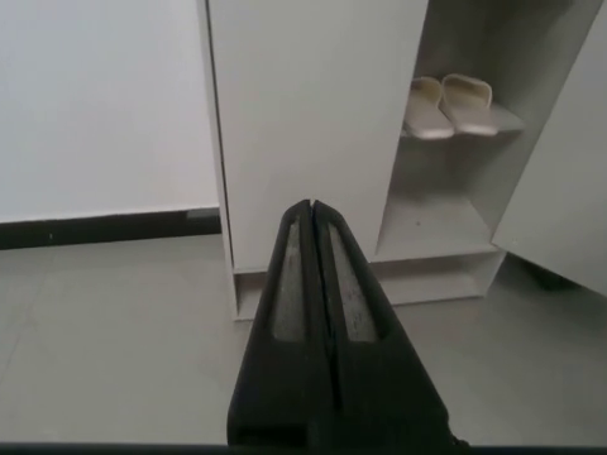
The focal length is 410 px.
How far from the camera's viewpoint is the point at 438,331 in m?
0.718

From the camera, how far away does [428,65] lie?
727 millimetres

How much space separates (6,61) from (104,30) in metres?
0.158

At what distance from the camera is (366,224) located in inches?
23.70

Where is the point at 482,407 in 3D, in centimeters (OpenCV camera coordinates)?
(26.6, 26.9, 62.6)

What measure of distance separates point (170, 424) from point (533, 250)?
1.971 feet

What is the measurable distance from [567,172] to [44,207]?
0.868 meters

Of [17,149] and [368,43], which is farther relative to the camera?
[17,149]

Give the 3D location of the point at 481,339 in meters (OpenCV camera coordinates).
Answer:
(0.299, 0.189, 0.712)

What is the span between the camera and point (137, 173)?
2.470ft

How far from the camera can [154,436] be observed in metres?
0.551

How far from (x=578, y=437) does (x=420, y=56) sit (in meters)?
0.628

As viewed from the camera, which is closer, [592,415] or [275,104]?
[275,104]

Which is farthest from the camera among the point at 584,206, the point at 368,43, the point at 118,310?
the point at 118,310

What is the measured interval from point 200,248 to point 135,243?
0.136 metres

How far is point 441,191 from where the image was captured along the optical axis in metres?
0.808

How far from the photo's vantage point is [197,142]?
737mm

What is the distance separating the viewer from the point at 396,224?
72.8 cm

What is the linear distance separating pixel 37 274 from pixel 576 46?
3.033 feet

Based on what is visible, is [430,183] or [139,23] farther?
[430,183]

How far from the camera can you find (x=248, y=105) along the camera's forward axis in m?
0.447

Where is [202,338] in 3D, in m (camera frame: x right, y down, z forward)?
(-0.168, 0.184, 0.677)

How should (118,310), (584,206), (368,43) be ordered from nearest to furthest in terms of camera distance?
(368,43)
(584,206)
(118,310)
